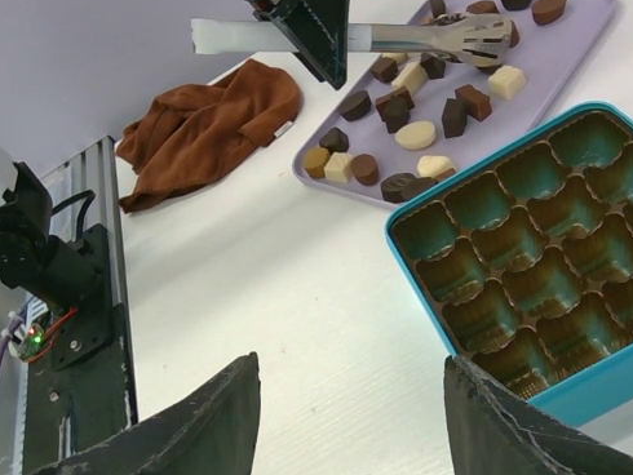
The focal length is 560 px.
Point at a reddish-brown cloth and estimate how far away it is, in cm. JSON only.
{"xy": [204, 127], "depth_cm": 65.2}
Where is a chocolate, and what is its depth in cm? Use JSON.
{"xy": [543, 16], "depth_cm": 54.2}
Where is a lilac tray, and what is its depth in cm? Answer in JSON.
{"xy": [547, 54], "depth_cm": 52.4}
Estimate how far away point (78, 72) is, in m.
0.749
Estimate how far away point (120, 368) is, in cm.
51.9
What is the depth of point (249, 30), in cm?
41.9
